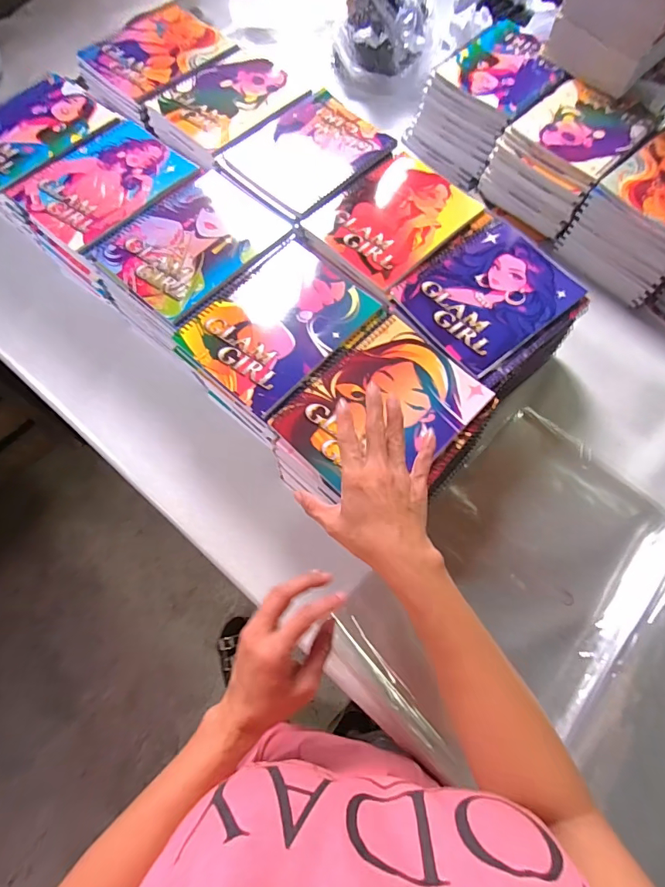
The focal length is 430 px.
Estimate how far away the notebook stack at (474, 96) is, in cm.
72.4
